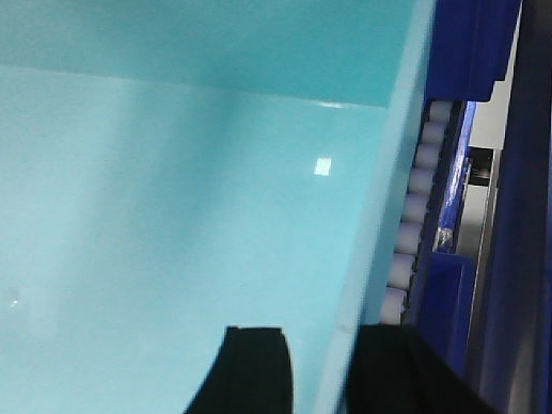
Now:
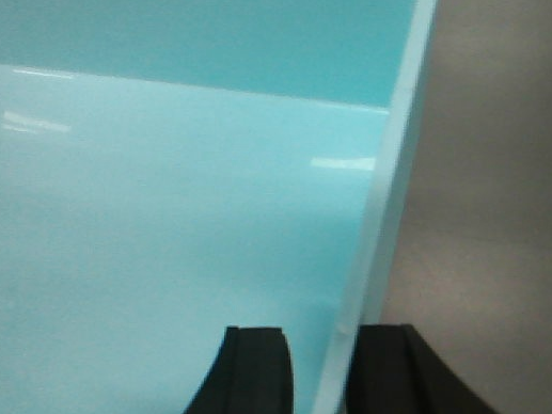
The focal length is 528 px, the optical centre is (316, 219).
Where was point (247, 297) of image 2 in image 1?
[246, 298]
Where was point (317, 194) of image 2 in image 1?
[316, 196]
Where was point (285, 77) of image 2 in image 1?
[284, 79]
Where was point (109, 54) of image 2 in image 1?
[109, 57]
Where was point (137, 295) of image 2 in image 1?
[136, 296]
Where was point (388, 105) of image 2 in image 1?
[387, 106]
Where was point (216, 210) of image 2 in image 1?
[215, 212]
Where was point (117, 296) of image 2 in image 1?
[117, 297]
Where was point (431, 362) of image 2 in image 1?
on the gripper
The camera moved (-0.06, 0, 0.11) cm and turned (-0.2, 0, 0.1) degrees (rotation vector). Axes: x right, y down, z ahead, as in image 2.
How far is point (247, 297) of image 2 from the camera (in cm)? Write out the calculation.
Same point in image 1: (246, 298)
Lens distortion: small
Corrected for the turn = (246, 298) rotated by (0.2, 0, -0.1) degrees = (246, 296)
Disparity in x = 246 − 247 = -1 px, too small to triangulate
Depth by eye ≈ 21.1 cm
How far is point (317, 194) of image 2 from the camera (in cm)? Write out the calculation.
Same point in image 1: (316, 196)
Lens distortion: small
Corrected for the turn = (316, 196) rotated by (0.2, 0, -0.1) degrees = (316, 194)
Disparity in x = 316 − 317 = -1 px, too small to triangulate
Depth by eye ≈ 21.8 cm
